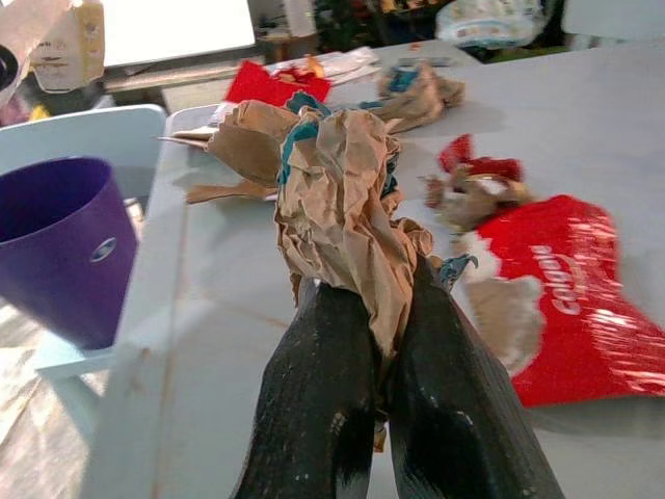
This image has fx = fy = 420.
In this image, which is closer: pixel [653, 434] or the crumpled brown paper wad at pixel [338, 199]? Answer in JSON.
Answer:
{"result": "crumpled brown paper wad at pixel [338, 199]"}
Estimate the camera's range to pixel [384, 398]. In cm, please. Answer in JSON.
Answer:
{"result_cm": 6.7}
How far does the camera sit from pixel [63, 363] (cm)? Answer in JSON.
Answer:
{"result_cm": 83.2}
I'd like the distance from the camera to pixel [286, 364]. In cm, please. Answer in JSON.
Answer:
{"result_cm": 6.1}
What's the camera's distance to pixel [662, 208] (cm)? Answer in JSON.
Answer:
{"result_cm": 28.2}
